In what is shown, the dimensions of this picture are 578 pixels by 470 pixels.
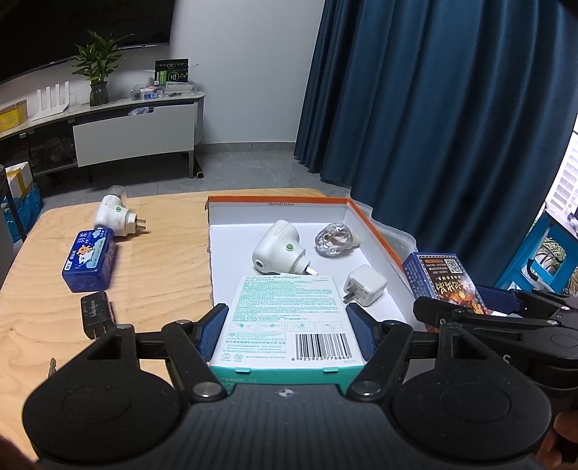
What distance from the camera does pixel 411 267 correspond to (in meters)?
0.191

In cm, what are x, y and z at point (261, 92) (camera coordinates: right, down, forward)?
(-17.6, -98.9, 149.6)

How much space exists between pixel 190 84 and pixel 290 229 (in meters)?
1.327

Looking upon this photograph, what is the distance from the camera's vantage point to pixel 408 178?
1.060m

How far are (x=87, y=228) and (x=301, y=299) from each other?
386mm

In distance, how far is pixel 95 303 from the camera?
0.222 meters

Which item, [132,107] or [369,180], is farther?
[369,180]

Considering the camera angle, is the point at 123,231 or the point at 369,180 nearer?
the point at 123,231

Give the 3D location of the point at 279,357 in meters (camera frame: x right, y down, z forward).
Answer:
(-0.004, 0.043, 0.101)

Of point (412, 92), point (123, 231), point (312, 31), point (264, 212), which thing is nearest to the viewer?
point (123, 231)

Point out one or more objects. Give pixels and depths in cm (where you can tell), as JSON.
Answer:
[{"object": "teal-and-white bandage box", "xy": [287, 315], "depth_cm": 13.0}, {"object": "clear bottle", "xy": [332, 239]}, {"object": "black adapter", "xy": [96, 313], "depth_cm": 21.3}, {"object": "white orange-rimmed tray", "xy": [278, 201], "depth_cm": 39.3}, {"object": "white charger", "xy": [363, 286], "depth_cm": 29.3}, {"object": "blue tin", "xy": [89, 260], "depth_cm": 24.8}]

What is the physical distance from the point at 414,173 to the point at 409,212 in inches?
7.29

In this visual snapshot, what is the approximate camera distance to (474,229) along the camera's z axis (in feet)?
2.752

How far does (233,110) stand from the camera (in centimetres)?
151.6

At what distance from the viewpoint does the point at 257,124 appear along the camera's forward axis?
165.1cm

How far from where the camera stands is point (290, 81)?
1.503 metres

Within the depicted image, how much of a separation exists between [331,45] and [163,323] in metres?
1.591

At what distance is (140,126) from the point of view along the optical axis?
3.188 ft
